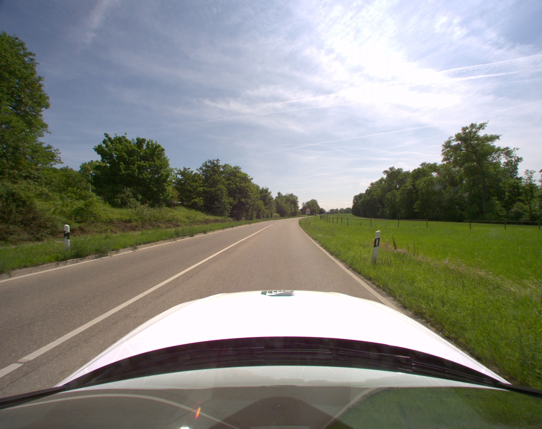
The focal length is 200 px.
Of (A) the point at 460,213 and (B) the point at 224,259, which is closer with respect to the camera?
(B) the point at 224,259

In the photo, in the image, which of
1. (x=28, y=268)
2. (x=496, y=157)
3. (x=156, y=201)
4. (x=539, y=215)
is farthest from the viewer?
(x=496, y=157)

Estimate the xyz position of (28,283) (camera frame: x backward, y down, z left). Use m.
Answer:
(-4.40, 1.50, 5.34)

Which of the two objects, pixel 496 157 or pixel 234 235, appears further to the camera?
pixel 496 157

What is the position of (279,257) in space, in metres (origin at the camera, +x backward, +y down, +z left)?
(-7.03, 1.52, -0.18)

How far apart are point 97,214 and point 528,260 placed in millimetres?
22386

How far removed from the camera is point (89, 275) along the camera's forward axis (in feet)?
16.1

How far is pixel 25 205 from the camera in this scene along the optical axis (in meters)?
9.78

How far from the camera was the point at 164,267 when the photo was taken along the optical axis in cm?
574

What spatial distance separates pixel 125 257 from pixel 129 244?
2.07 m

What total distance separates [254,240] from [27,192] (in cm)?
1111

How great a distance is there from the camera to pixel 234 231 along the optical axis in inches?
721

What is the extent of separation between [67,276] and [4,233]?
25.1 feet

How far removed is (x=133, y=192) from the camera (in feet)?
72.4

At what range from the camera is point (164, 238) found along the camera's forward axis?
11200 millimetres

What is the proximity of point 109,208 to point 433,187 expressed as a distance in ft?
319

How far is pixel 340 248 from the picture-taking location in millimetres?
7602

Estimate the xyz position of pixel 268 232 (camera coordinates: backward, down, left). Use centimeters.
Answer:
(-1706, 159, 54)

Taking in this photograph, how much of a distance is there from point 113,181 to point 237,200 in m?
21.6

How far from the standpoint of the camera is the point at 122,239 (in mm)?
9154

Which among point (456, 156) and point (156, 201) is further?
point (456, 156)

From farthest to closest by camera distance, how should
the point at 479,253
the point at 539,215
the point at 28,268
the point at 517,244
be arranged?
the point at 539,215 → the point at 517,244 → the point at 479,253 → the point at 28,268

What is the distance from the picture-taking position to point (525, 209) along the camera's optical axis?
5543cm
